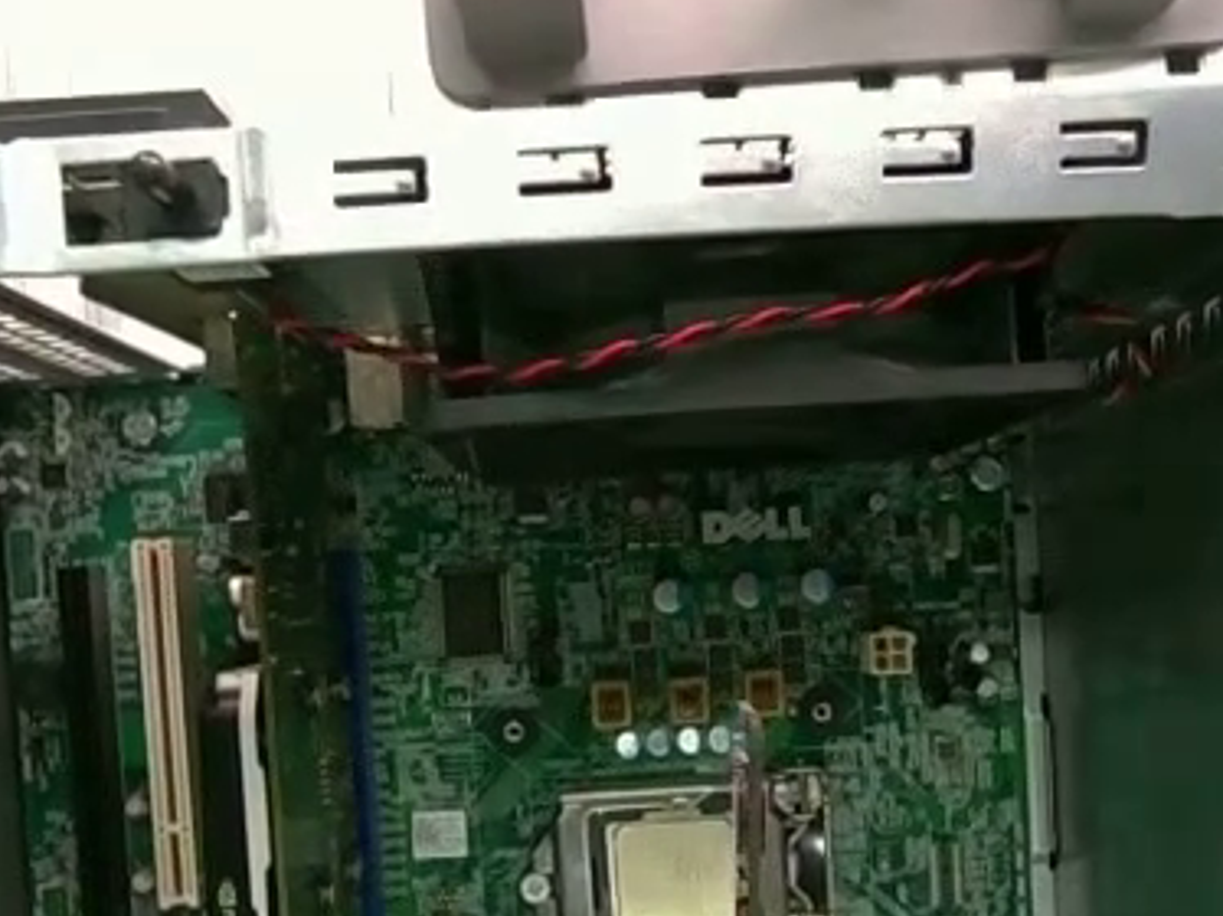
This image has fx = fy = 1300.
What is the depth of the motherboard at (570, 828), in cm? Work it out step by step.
Actual span ≈ 24.3 cm
Endpoints: (29, 855), (1025, 807)
Apparent span = √((1025 - 29)² + (855 - 807)²) = 997 px
Distance = focal length · actual span / apparent span = 1300 · 24.3 / 997 = 31.7 cm
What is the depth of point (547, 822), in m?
0.32
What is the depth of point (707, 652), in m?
0.32
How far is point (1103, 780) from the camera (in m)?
0.29
